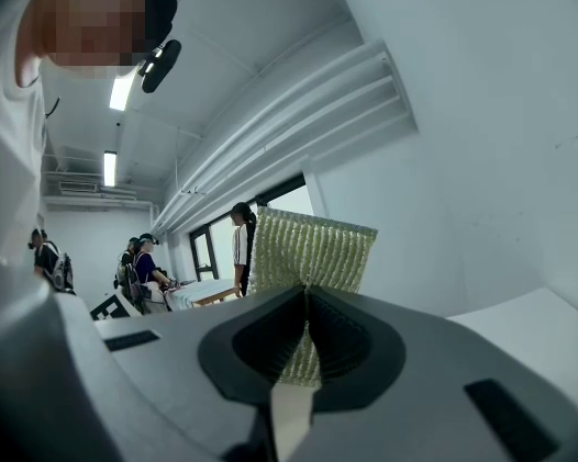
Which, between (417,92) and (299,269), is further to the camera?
(417,92)

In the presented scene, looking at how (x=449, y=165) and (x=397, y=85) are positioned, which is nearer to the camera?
(x=449, y=165)

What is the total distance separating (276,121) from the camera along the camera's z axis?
1.190m

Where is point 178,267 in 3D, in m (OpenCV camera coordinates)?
(-2.701, 0.934, 3.776)

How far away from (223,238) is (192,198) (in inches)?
36.19

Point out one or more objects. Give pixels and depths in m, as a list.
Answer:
- scrubber (312,250): 0.122 m

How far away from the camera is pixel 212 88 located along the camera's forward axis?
170.7cm

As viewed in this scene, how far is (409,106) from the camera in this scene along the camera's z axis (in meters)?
0.768

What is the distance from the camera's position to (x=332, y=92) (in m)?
0.898

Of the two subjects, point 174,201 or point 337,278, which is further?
point 174,201

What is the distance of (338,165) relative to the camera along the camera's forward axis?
49.87 inches

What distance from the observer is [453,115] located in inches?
13.64

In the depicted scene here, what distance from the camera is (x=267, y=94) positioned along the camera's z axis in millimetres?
1506

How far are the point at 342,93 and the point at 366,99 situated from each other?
0.247 m

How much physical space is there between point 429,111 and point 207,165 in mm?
1861

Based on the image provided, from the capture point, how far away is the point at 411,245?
1006 mm

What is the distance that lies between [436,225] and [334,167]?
0.917m

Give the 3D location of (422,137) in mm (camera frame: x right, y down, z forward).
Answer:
(921, -632, 815)
